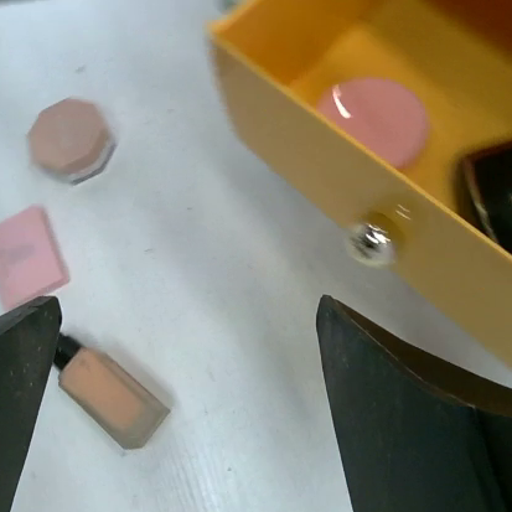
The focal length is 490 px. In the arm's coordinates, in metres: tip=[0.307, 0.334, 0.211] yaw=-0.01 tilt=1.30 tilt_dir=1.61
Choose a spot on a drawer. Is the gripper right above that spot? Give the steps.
Drawer: pixel (502, 65)
Going straight down, the gripper lands at: (249, 392)
Offset right in the image: about 0.149 m
Offset up in the image: about 0.146 m
Image right, in the arm's axes = (cos(yaw), sin(yaw)) = (cos(-0.01), sin(-0.01)) = (1.000, -0.010)
Image up, in the arm's axes = (-sin(yaw), cos(yaw)) = (0.010, 1.000)
Move = offset right * image right + offset up * image up = 0.149 * (1.000, -0.010) + 0.146 * (0.010, 1.000) = (0.150, 0.145) m
Target = tip + move = (0.307, 0.334) + (0.150, 0.145) = (0.457, 0.479) m
Distance to move = sqrt(0.150^2 + 0.145^2) = 0.209 m
Lined up (within 0.02 m)? 0.209 >= 0.02, so no
